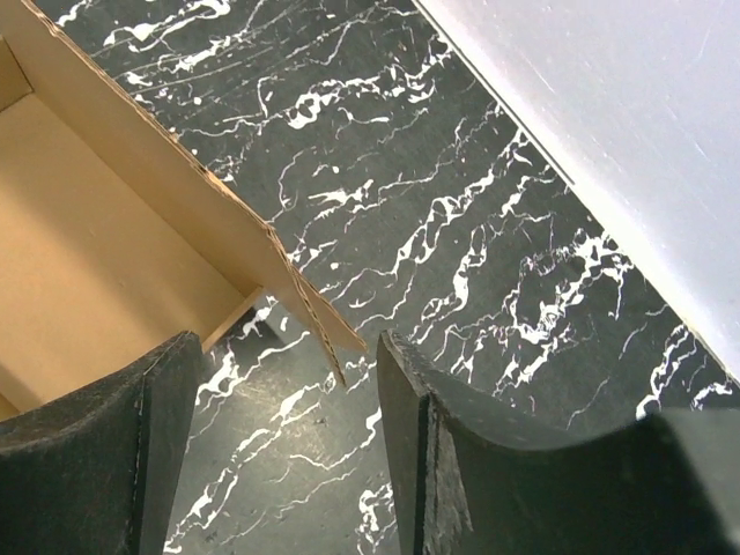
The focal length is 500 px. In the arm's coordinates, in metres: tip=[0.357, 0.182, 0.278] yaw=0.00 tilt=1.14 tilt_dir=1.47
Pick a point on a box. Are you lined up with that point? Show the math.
Box: at (39, 242)
Going straight down, the gripper lands at: (227, 387)
Offset right in the image ~ -0.148 m
Offset up in the image ~ 0.108 m
Image right, in the arm's axes = (cos(yaw), sin(yaw)) = (cos(0.00), sin(0.00)) = (1.000, 0.000)
Image up, in the arm's axes = (-sin(yaw), cos(yaw)) = (0.000, 1.000)
Move = offset right * image right + offset up * image up = -0.148 * (1.000, 0.000) + 0.108 * (0.000, 1.000) = (-0.148, 0.108) m
Goal = tip + move = (0.357, 0.182) + (-0.148, 0.108) = (0.209, 0.290) m
Distance to move = sqrt((-0.148)**2 + 0.108**2) = 0.183 m
Lined up (within 0.02 m)? 0.183 >= 0.02, so no
